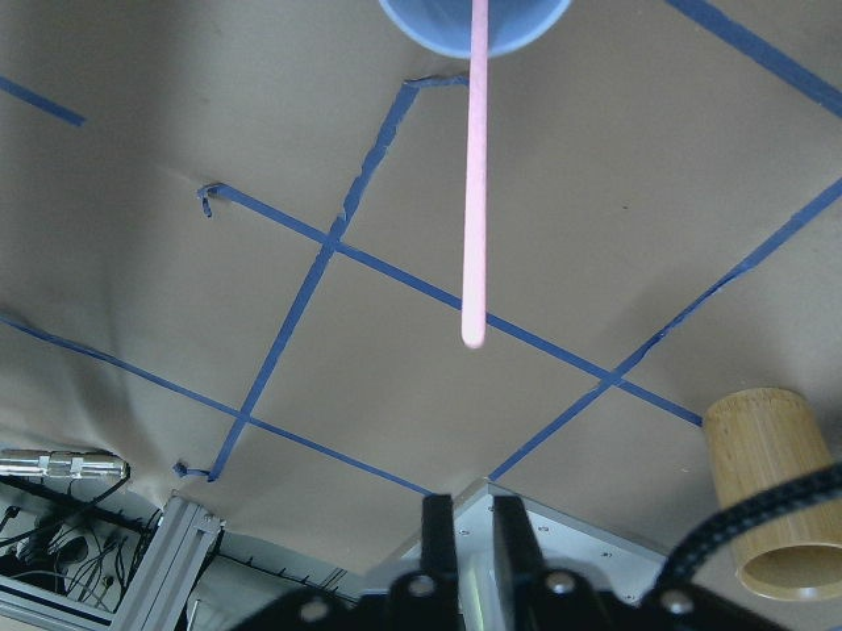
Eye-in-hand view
Q1. Report the distance the cylinder at (761, 430) lies ahead of the fingertips along the gripper's heading.
Options: 667 mm | 432 mm | 280 mm
A1. 280 mm

Q2. Lateral offset, tool tip to the cylinder at (761, 430)?
Options: 234 mm left | 234 mm right
A2. 234 mm right

